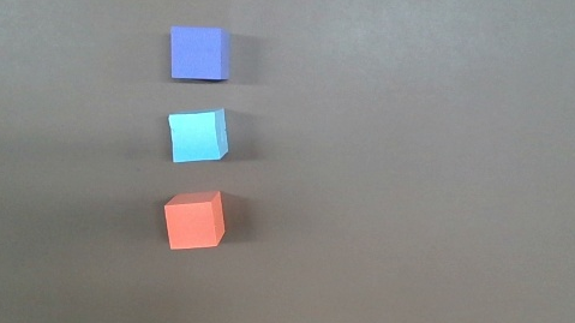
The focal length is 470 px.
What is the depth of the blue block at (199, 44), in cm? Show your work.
Physical span ~ 6.0 cm
Opposite edges: (199, 27), (199, 78)
Apparent span = 78 - 27 = 51 px
Distance from the camera = focal length * physical span / apparent span = 470 * 6.0 / 51 = 55.3 cm
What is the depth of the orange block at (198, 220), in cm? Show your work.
Physical span ~ 7.2 cm
Opposite edges: (165, 223), (222, 218)
Apparent span = sqrt((222 - 165)**2 + (223 - 218)**2) = 57 px
Distance from the camera = focal length * physical span / apparent span = 470 * 7.2 / 57 = 59.4 cm
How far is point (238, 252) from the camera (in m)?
0.674
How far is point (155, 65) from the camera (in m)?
0.619
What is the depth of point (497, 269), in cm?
67.6
